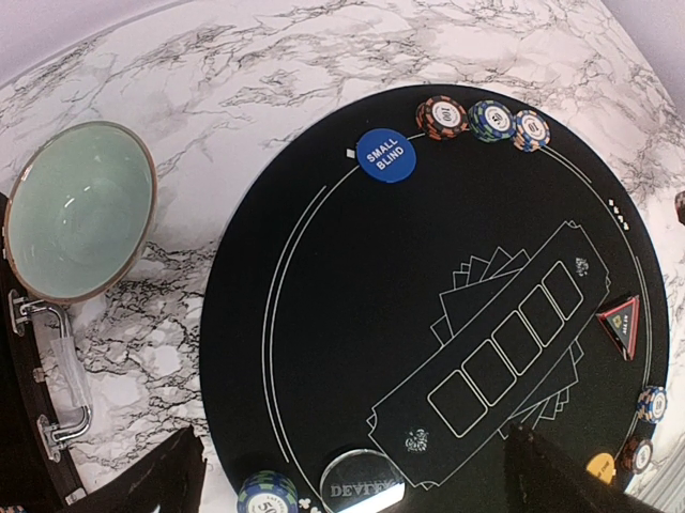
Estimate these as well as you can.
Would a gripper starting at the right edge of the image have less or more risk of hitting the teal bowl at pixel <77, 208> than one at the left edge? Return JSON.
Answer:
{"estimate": "less"}
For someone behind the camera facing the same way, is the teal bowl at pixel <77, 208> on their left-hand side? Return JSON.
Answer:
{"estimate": "yes"}
